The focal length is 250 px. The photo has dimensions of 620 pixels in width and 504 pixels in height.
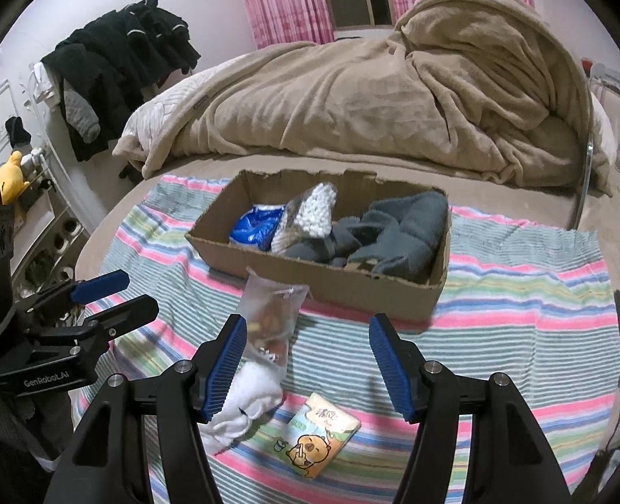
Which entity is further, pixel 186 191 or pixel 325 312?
pixel 186 191

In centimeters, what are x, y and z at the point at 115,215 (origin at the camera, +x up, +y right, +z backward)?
(10.1, -53.3, -52.1)

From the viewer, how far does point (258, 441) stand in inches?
6.46

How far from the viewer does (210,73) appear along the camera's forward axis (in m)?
0.525

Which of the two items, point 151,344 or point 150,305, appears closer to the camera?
point 150,305

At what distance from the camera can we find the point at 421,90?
34.1 cm

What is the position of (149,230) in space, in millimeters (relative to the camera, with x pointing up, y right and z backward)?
(39, -286, -376)

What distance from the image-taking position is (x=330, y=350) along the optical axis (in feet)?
0.658

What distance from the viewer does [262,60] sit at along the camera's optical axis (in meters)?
0.523

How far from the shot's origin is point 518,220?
0.812 feet

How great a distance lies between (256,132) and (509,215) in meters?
0.519

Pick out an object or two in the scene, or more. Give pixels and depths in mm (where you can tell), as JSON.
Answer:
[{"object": "snack packet", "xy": [320, 434], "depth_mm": 147}, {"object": "blue pack", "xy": [253, 226], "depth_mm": 295}, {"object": "white sock", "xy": [247, 395], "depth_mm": 163}, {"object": "clear bag", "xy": [271, 312]}, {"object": "cardboard box", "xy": [351, 288], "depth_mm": 189}, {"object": "striped towel", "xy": [513, 296], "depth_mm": 180}]

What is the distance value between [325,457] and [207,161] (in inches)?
25.48

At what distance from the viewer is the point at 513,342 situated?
0.498ft

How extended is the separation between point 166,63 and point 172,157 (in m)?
1.175

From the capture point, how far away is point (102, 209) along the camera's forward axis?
4.166 feet

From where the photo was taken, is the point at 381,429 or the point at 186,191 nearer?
the point at 381,429

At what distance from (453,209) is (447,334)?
173 millimetres
